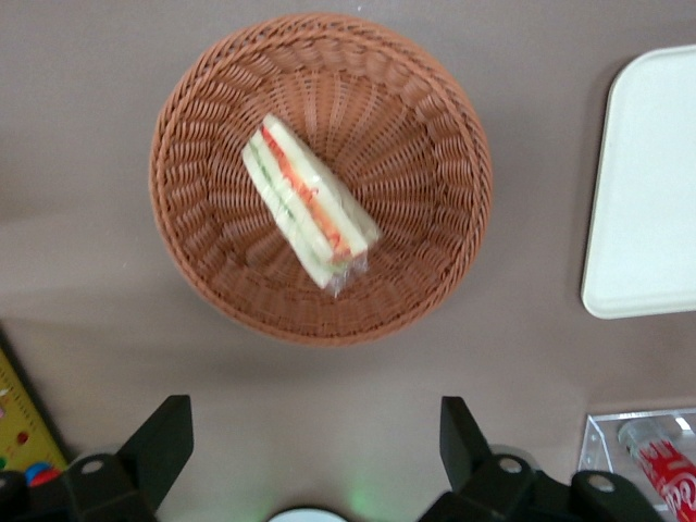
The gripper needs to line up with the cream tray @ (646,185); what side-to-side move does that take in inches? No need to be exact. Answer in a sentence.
My estimate is 12 in right.

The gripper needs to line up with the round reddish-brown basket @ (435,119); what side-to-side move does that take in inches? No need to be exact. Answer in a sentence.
My estimate is 3 in right.

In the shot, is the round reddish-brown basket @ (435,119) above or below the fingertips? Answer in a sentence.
The round reddish-brown basket @ (435,119) appears above the fingertips in the shot.

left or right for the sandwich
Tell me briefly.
Left, that's it.

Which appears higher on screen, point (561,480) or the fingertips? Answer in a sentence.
In the picture, the fingertips appear higher than point (561,480).

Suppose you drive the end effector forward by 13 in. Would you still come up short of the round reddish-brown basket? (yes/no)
no

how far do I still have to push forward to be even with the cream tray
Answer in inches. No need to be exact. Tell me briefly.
Approx. 10 in.

